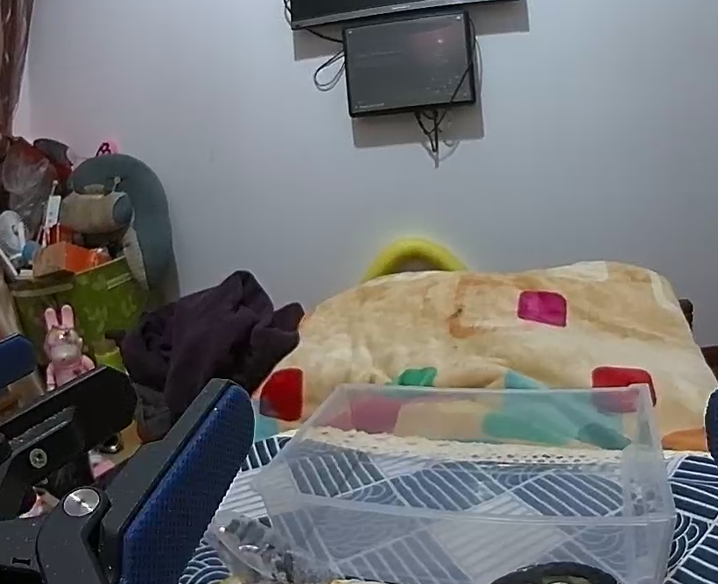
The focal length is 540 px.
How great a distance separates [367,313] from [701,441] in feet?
1.99

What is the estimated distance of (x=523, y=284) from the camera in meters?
0.94

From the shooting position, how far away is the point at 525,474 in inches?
16.21

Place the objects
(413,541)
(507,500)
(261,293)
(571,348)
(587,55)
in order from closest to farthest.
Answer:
(413,541) → (507,500) → (571,348) → (261,293) → (587,55)

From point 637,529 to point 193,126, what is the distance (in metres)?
1.88

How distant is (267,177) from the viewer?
5.905 feet

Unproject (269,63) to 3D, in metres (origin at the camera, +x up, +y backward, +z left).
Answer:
(0.745, -1.687, 0.326)

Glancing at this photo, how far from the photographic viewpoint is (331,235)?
70.91 inches

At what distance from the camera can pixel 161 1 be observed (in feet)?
5.64

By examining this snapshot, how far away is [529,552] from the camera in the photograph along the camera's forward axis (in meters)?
0.27

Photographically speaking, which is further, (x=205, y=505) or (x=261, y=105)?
(x=261, y=105)

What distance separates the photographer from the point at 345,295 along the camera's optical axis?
42.76 inches

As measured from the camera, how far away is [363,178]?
1.72m

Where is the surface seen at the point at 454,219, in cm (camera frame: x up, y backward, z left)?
(22.9, -168.3, -30.1)

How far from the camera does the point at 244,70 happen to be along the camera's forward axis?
171.4 centimetres

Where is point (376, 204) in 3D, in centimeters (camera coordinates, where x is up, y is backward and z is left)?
(28.0, -173.2, -5.5)

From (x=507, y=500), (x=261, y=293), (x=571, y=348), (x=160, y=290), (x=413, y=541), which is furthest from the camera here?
(x=160, y=290)

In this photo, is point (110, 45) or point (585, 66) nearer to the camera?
point (585, 66)

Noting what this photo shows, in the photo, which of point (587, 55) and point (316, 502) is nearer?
point (316, 502)

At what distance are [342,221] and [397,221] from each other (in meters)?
0.18

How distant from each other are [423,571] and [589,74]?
1550mm

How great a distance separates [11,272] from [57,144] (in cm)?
52.6

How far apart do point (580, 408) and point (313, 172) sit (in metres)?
1.48
